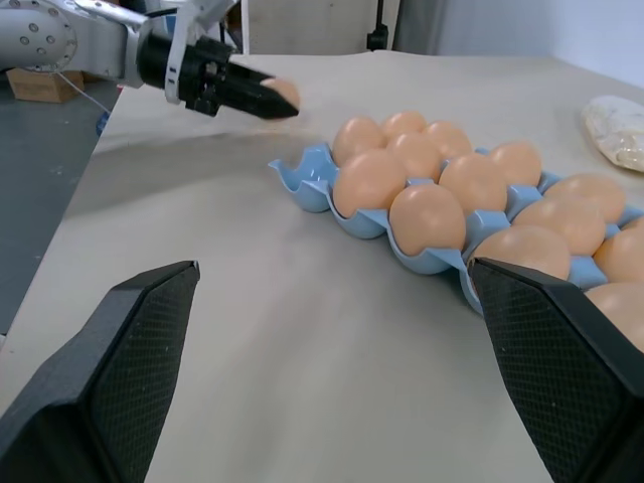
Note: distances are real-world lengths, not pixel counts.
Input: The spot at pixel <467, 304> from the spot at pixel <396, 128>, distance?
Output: About 16.2 centimetres
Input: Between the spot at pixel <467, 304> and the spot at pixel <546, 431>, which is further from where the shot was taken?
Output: The spot at pixel <467, 304>
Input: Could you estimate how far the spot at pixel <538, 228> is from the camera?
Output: About 20.6 centimetres
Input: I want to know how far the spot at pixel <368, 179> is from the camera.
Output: About 23.7 centimetres
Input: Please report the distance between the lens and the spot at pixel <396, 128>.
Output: About 32.0 centimetres
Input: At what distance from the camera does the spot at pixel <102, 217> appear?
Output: About 26.5 centimetres
